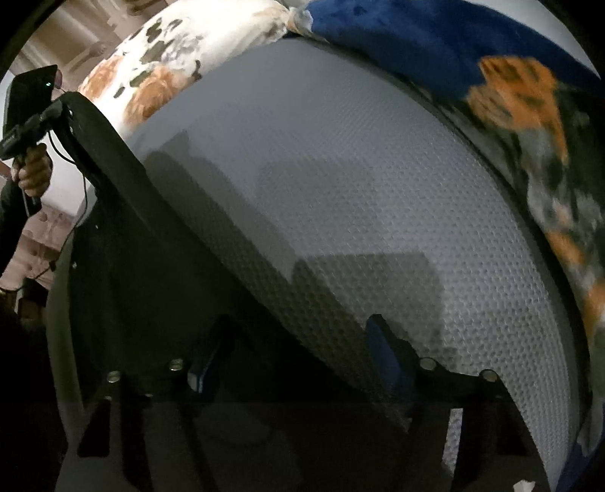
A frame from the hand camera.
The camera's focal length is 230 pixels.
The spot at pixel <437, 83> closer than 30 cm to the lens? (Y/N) Y
